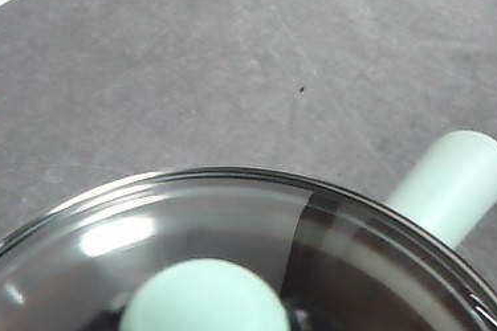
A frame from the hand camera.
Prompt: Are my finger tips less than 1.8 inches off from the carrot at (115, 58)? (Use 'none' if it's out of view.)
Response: none

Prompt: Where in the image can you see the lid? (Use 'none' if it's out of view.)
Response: (40, 294)

